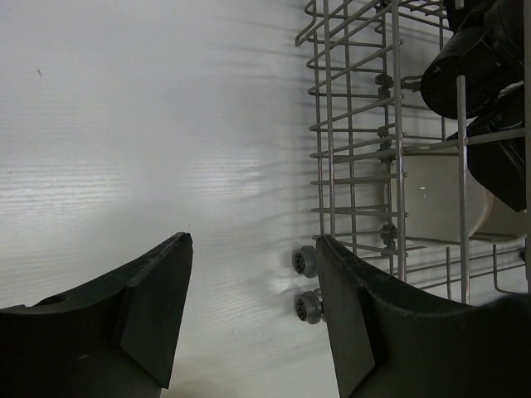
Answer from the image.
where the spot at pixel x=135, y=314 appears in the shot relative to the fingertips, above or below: below
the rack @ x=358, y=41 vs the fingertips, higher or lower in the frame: higher
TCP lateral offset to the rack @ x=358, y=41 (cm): right 12
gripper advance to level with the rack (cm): 33
